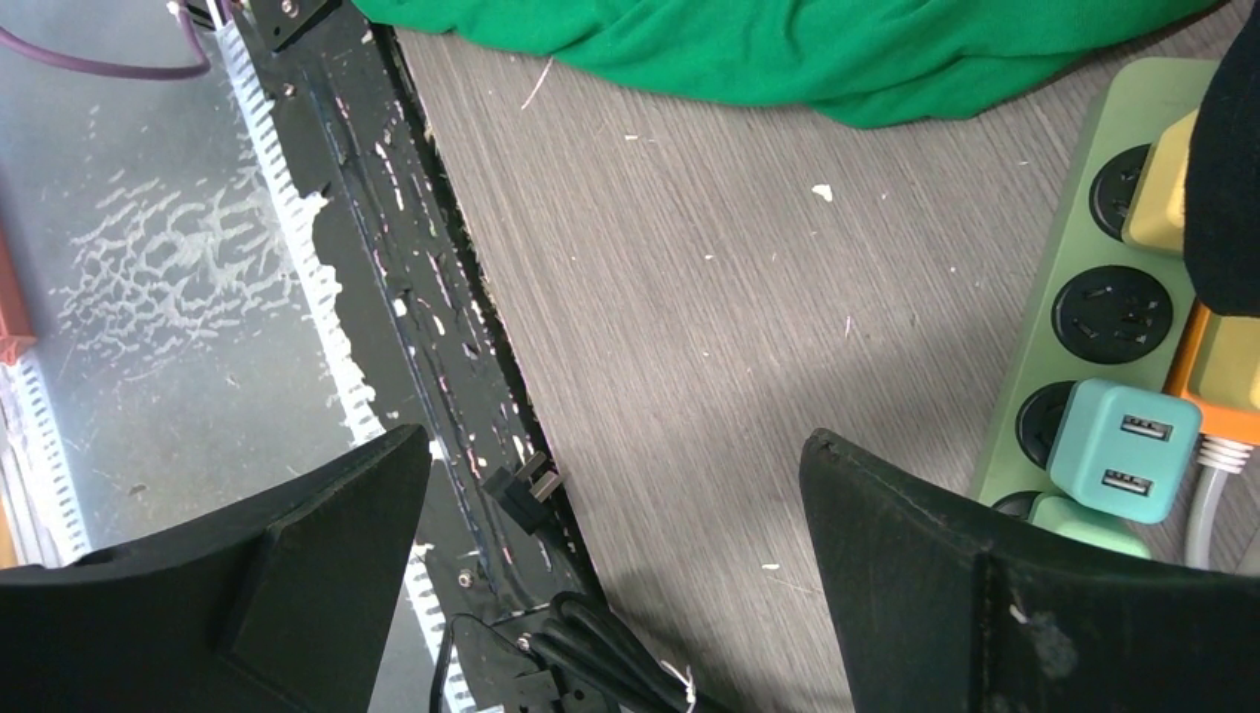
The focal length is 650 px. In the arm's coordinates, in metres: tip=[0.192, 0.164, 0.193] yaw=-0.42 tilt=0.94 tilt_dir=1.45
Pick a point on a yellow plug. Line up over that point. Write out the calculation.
Yellow plug: at (1152, 229)
Where the gripper would land: (755, 402)
Gap right in the image: about 0.142 m
Gap up in the image: about 0.061 m
Image right, in the arm's axes = (cos(yaw), sin(yaw)) = (cos(-0.42), sin(-0.42)) = (0.913, -0.408)
Image up, in the arm's axes = (-sin(yaw), cos(yaw)) = (0.408, 0.913)
Move = gap right * image right + gap up * image up = 0.142 * (0.913, -0.408) + 0.061 * (0.408, 0.913) = (0.155, -0.002) m
New position = tip + move = (0.192, 0.164) + (0.155, -0.002) = (0.347, 0.162) m
Length of the move = sqrt(0.155^2 + (-0.002)^2) = 0.155 m
Lined up to begin with (within 0.02 m)? 0.155 >= 0.02, so no
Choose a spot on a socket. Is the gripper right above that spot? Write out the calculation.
Socket: at (1152, 95)
Where the gripper would land: (755, 402)
Gap right in the image: about 0.150 m
Gap up in the image: about 0.114 m
Image right, in the arm's axes = (cos(yaw), sin(yaw)) = (cos(-0.42), sin(-0.42)) = (0.913, -0.408)
Image up, in the arm's axes = (-sin(yaw), cos(yaw)) = (0.408, 0.913)
Move = gap right * image right + gap up * image up = 0.150 * (0.913, -0.408) + 0.114 * (0.408, 0.913) = (0.183, 0.043) m
New position = tip + move = (0.192, 0.164) + (0.183, 0.043) = (0.375, 0.207) m
Length of the move = sqrt(0.183^2 + 0.043^2) = 0.188 m
Lined up (within 0.02 m)? 0.188 >= 0.02, so no
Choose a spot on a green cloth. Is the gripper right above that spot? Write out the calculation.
Green cloth: at (886, 63)
Where the gripper would land: (755, 402)
Gap right in the image: about 0.063 m
Gap up in the image: about 0.142 m
Image right, in the arm's axes = (cos(yaw), sin(yaw)) = (cos(-0.42), sin(-0.42)) = (0.913, -0.408)
Image up, in the arm's axes = (-sin(yaw), cos(yaw)) = (0.408, 0.913)
Move = gap right * image right + gap up * image up = 0.063 * (0.913, -0.408) + 0.142 * (0.408, 0.913) = (0.115, 0.104) m
New position = tip + move = (0.192, 0.164) + (0.115, 0.104) = (0.307, 0.268) m
Length of the move = sqrt(0.115^2 + 0.104^2) = 0.155 m
Lined up (within 0.02 m)? 0.155 >= 0.02, so no
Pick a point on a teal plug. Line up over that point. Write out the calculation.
Teal plug: at (1122, 452)
Where the gripper would land: (755, 402)
Gap right in the image: about 0.128 m
Gap up in the image: about -0.010 m
Image right, in the arm's axes = (cos(yaw), sin(yaw)) = (cos(-0.42), sin(-0.42)) = (0.913, -0.408)
Image up, in the arm's axes = (-sin(yaw), cos(yaw)) = (0.408, 0.913)
Move = gap right * image right + gap up * image up = 0.128 * (0.913, -0.408) + (-0.010) * (0.408, 0.913) = (0.113, -0.061) m
New position = tip + move = (0.192, 0.164) + (0.113, -0.061) = (0.305, 0.103) m
Length of the move = sqrt(0.113^2 + (-0.061)^2) = 0.128 m
Lined up to begin with (within 0.02 m)? 0.128 >= 0.02, so no
